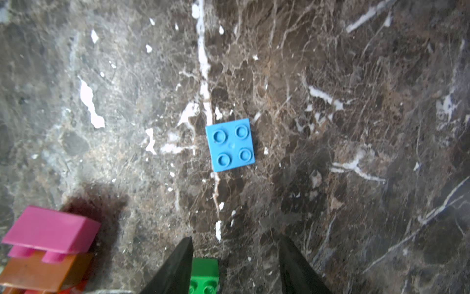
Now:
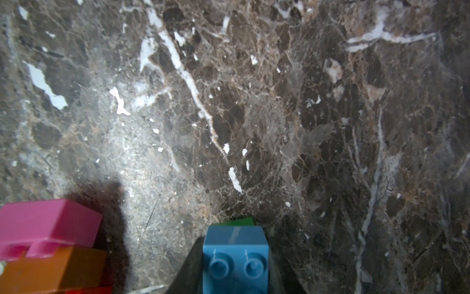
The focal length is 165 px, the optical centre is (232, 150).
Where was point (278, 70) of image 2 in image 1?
[280, 165]
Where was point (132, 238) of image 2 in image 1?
[119, 249]
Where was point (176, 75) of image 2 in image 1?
[205, 139]
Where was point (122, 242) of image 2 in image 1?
[109, 249]
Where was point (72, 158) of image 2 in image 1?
[92, 171]
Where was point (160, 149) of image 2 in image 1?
[170, 189]
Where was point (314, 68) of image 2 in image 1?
[304, 173]
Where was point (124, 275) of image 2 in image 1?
[100, 275]
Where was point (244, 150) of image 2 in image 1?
[234, 211]
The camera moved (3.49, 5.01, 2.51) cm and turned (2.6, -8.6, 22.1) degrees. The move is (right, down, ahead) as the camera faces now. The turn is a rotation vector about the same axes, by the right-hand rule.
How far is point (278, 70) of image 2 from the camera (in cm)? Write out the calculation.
In image 1: (280, 165)
Lens distortion: small, but non-square pixels can throw off triangulation
Depth ≈ 11.7 cm
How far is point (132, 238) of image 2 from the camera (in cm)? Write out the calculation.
In image 1: (119, 249)
Lens distortion: small, but non-square pixels can throw off triangulation
Depth ≈ 11.8 cm
